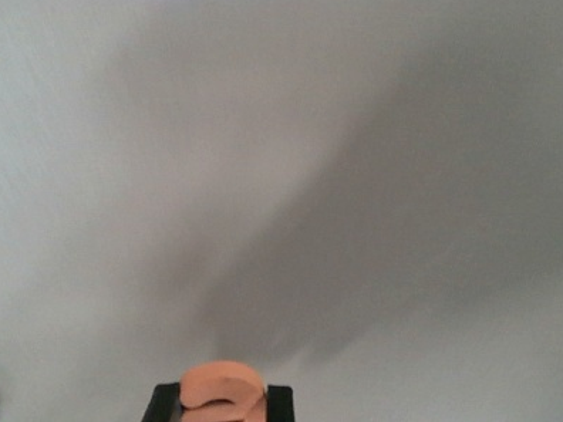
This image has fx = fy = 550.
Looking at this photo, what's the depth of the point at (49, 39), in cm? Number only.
15.3
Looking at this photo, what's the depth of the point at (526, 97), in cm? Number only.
18.0
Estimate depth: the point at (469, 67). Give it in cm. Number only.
17.5
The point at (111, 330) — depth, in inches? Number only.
7.0
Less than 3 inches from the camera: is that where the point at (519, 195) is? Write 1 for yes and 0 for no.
0
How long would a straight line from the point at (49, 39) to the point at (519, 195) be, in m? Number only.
0.157
